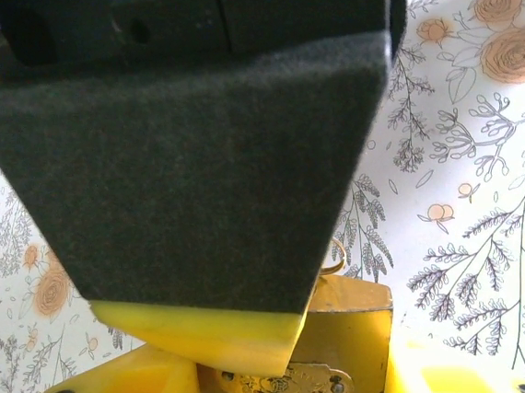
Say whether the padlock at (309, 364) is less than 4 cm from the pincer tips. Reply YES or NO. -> YES
